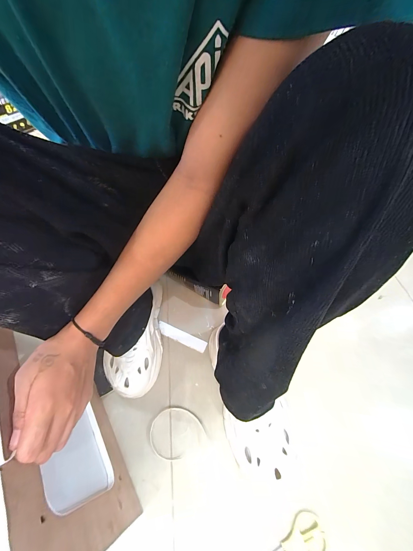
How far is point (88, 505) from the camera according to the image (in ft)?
0.868

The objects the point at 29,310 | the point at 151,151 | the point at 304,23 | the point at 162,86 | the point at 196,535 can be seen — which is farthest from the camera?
the point at 196,535

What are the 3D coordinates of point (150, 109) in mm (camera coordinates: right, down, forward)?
(-46, -137, 188)

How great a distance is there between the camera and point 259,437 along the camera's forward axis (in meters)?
0.358

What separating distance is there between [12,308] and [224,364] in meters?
0.250

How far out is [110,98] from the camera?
0.188m

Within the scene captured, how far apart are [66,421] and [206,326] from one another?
32.4cm

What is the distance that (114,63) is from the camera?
0.161 meters

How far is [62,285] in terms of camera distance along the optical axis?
22.7cm

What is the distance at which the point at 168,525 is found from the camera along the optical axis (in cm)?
34.3

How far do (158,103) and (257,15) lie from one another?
0.084 meters

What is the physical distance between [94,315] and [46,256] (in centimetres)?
9.2

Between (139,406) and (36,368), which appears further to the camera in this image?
(139,406)

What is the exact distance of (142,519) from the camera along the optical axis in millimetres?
346

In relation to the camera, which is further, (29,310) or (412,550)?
(412,550)

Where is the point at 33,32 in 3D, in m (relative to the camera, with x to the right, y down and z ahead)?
(-0.114, -0.160, 0.151)

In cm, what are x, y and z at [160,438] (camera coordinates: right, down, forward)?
(-8.3, 29.0, 40.7)

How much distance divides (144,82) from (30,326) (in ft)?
0.794

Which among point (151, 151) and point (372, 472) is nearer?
point (151, 151)

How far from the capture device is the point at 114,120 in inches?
8.19

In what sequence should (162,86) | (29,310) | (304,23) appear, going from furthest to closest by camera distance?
(29,310), (162,86), (304,23)

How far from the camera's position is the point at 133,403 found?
44.0 centimetres

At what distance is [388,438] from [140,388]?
0.468 m
